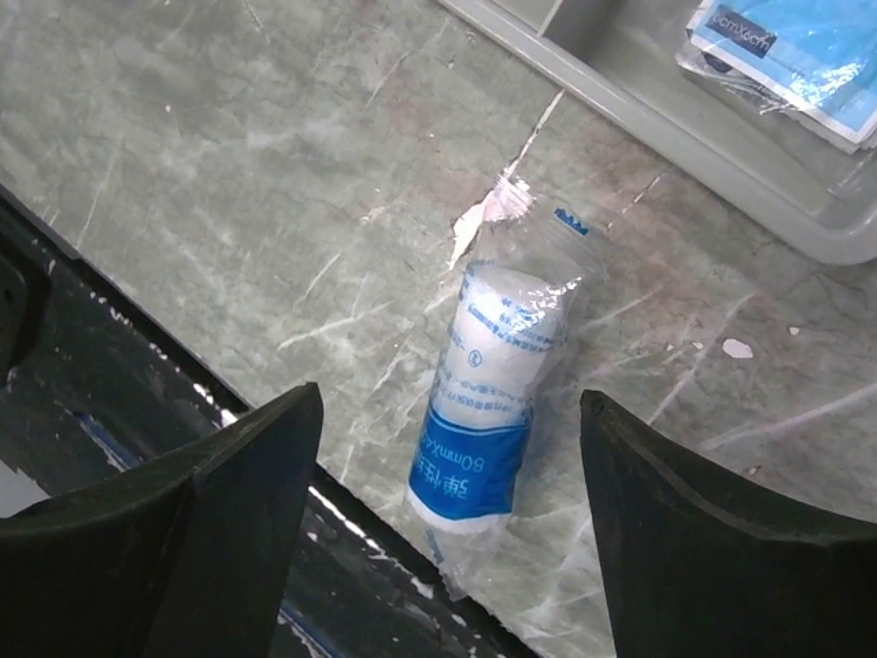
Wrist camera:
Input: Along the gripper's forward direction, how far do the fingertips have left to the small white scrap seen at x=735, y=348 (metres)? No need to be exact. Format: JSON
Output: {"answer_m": 0.02}
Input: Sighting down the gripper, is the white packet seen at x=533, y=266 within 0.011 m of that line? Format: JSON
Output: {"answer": false}
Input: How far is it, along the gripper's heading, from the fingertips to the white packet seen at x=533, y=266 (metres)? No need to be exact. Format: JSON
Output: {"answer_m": 0.05}
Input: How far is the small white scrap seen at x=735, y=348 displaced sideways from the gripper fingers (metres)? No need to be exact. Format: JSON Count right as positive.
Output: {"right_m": 0.08}
